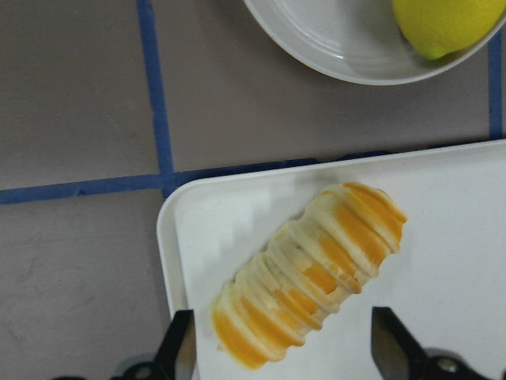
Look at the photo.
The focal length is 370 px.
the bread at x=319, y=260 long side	14.2 centimetres
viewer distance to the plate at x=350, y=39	23.9 centimetres
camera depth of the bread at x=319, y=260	22.1 centimetres
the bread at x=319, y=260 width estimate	6.2 centimetres
